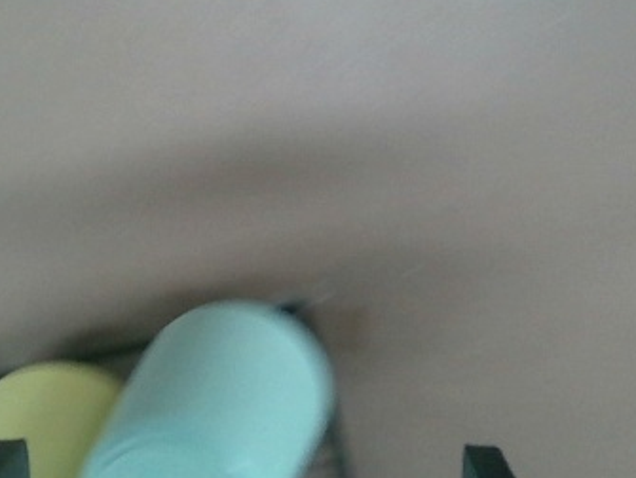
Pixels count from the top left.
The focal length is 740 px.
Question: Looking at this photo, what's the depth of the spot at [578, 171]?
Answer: It's about 0.361 m away.

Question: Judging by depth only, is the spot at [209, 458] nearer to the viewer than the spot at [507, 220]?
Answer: yep

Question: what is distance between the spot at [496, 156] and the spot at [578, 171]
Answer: Straight line: 0.041 m.

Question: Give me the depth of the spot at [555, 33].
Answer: 0.345 m.

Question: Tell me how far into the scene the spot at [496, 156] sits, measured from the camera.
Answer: Its depth is about 0.358 m.

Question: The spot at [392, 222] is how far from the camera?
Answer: It's 0.364 m away.

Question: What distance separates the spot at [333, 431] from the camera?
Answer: Roughly 0.387 m.

